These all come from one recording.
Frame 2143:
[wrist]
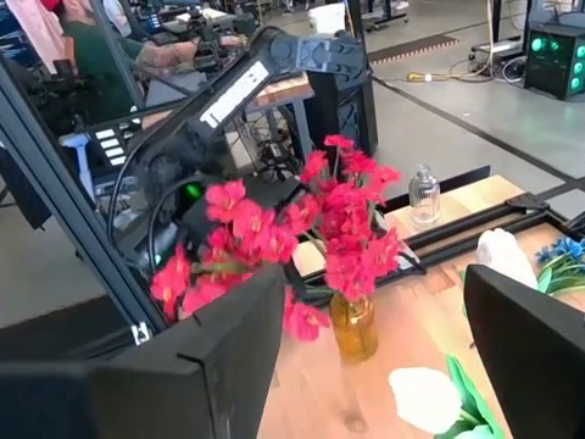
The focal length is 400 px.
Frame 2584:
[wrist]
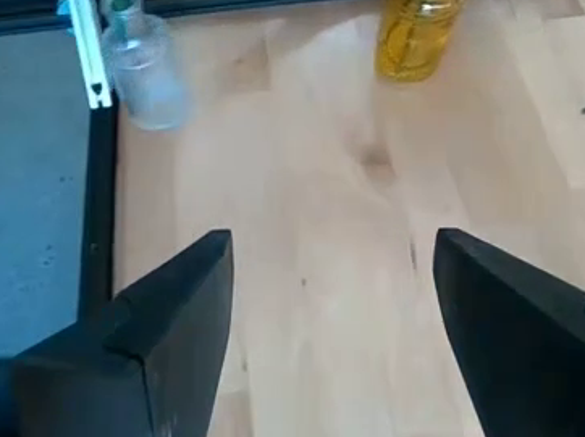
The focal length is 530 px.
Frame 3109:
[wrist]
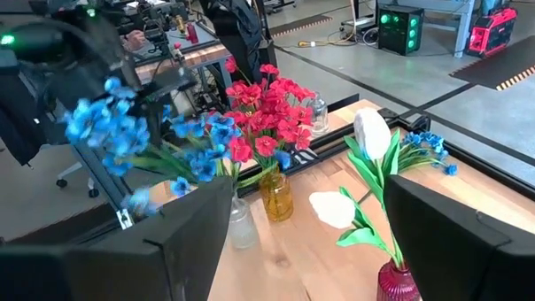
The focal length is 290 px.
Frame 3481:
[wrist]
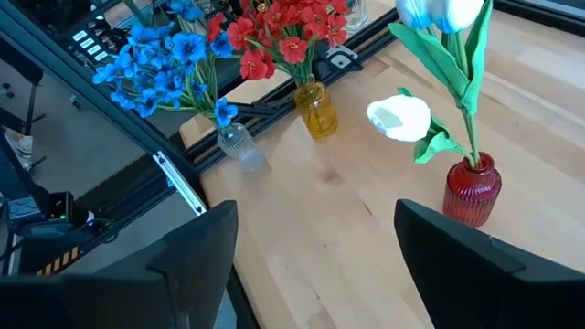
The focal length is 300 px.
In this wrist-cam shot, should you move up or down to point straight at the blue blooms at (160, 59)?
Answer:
up
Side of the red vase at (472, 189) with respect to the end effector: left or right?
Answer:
right
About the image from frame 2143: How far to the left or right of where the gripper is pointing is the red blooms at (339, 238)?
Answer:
0.9cm left
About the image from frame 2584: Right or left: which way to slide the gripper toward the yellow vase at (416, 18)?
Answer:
right
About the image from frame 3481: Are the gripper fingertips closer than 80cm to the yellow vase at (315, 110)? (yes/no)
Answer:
yes
